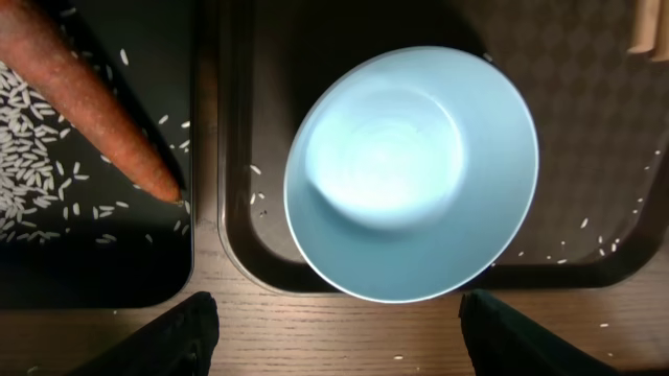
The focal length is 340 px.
**To look directly at the carrot at [36, 53], should a person sharing the camera's viewpoint turn right or left?
[1] right [2] left**
[2]

**If this photo were printed on thin paper and viewed from the front, which side would the carrot at [36, 53] be on, right or left?
[1] left [2] right**
[1]

